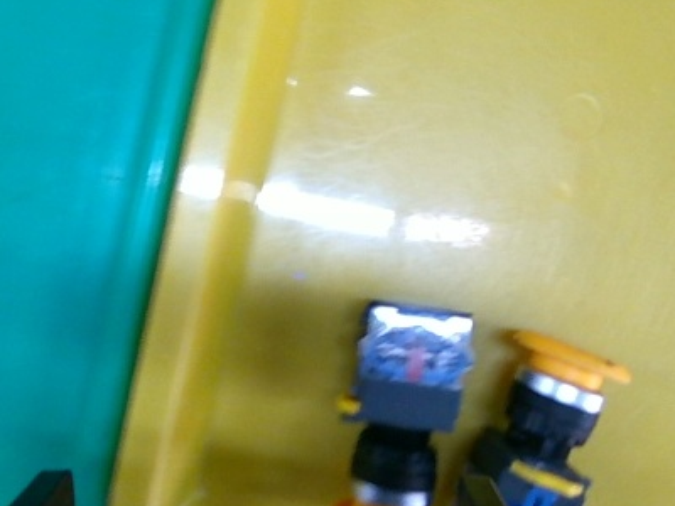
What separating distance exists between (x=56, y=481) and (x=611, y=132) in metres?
0.213

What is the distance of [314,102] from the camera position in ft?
0.778

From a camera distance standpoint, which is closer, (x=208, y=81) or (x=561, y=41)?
(x=208, y=81)

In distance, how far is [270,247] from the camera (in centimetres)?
23.6

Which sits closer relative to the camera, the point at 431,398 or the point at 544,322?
the point at 431,398

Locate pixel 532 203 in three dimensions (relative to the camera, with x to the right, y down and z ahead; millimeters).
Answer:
(71, -18, 241)

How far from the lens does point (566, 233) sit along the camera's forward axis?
0.242 metres

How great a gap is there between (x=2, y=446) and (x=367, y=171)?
6.50 inches

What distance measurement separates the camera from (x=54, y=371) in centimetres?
23.2

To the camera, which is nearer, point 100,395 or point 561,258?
point 100,395

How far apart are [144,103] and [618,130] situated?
173mm

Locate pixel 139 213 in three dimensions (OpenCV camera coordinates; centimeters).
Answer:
(-6.5, -1.3, 21.3)

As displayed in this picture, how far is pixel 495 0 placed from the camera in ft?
0.788

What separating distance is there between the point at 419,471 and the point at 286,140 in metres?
0.123

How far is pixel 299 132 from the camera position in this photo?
237 millimetres

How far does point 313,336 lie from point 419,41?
4.50 inches

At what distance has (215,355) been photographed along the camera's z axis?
0.232m

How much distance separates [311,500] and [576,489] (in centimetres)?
9.2

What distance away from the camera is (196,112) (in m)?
0.209

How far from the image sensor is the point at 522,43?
241 mm

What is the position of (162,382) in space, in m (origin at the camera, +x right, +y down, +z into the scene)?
(-0.056, 0.042, 0.209)
